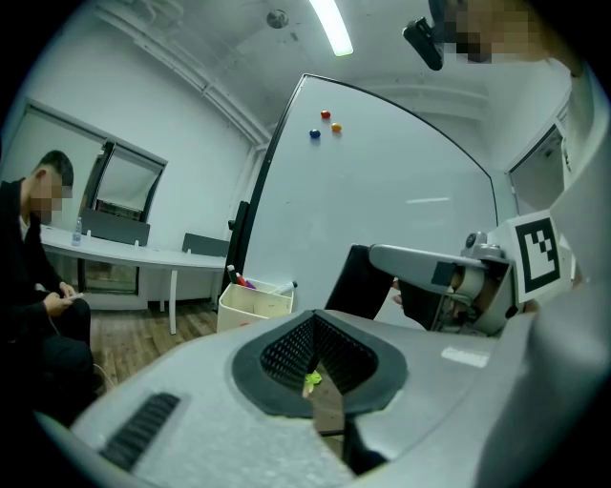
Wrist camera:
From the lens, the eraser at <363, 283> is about 14 cm away.
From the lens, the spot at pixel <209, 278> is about 190 cm away.
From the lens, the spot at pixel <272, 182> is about 32 cm away.
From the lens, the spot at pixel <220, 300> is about 20 cm away.
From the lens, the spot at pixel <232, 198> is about 207 cm away.
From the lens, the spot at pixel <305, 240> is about 32 cm away.
